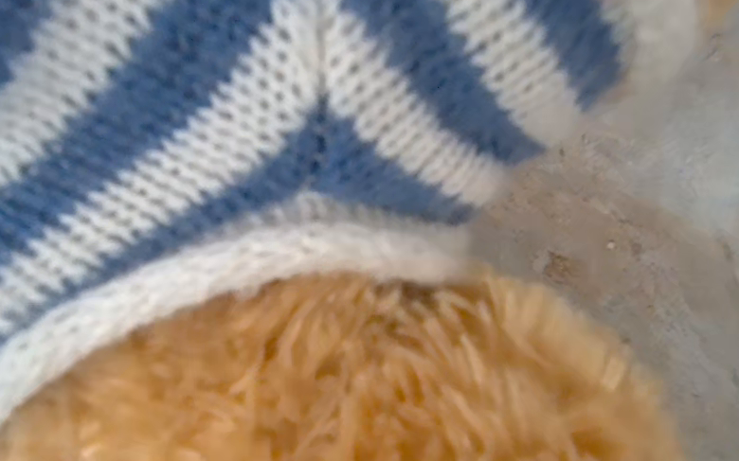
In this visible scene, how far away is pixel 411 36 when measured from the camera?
0.07m

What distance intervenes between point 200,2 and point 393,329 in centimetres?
4.2

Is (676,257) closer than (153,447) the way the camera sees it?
No

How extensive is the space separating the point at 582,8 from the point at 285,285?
0.141ft

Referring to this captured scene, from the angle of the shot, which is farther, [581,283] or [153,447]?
[581,283]

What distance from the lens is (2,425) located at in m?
0.07

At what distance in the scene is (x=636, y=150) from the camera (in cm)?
17.0

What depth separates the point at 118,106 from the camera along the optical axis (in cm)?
6.6

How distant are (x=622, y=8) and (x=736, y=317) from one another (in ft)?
0.35

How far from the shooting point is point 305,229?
0.244ft

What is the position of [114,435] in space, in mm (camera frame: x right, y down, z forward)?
(-31, 23, 71)

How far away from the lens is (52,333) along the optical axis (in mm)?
70

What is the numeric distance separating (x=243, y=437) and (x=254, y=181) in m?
0.03

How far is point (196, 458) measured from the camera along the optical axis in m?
0.07

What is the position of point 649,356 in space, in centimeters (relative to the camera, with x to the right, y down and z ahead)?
(6.4, 2.9, 15.7)

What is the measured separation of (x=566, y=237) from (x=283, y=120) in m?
0.11

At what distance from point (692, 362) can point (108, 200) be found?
5.43 inches

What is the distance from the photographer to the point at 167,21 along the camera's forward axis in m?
0.07

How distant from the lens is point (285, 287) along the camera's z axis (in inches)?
3.00

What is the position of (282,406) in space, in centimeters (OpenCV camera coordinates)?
(-1.1, 2.0, 7.3)
